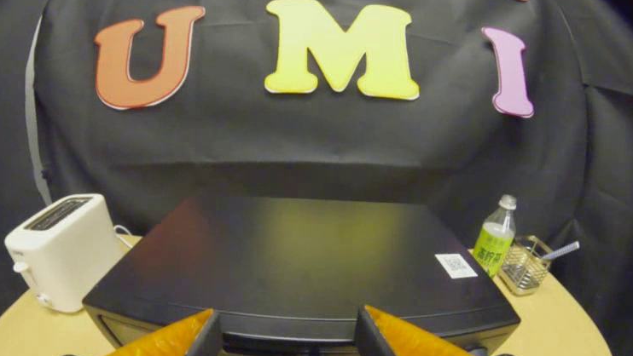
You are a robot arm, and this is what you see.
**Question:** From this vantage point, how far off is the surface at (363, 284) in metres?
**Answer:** 0.180

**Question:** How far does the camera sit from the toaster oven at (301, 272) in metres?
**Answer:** 0.192

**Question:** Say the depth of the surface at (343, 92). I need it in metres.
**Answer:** 0.556

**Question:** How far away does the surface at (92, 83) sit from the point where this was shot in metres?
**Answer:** 0.480

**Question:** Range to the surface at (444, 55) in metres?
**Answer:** 0.541

